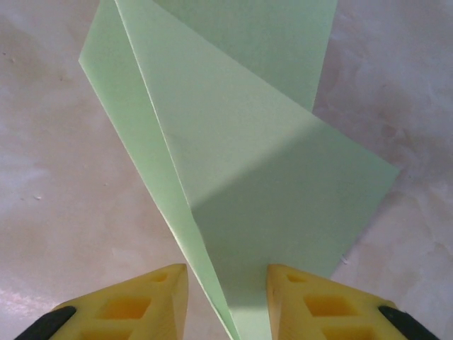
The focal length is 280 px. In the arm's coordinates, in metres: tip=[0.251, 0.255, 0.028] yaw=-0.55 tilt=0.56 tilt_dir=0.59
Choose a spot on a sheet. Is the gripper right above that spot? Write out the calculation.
Sheet: pixel (248, 156)
Going straight down, the gripper lands at: (222, 271)
Error right in the image ≈ 0.006 m
Error up in the image ≈ 0.041 m
Image right, in the arm's axes = (cos(yaw), sin(yaw)) = (cos(-0.55), sin(-0.55)) = (0.853, -0.523)
Image up, in the arm's axes = (-sin(yaw), cos(yaw)) = (0.523, 0.853)
Move = error right · image right + error up · image up = 0.006 · (0.853, -0.523) + 0.041 · (0.523, 0.853) = (0.027, 0.032) m
New position = tip + move = (0.251, 0.255) + (0.027, 0.032) = (0.278, 0.287) m
Distance to move = √(0.027² + 0.032²) = 0.042 m
Lined up (within 0.02 m)? 0.042 ≥ 0.02, so no
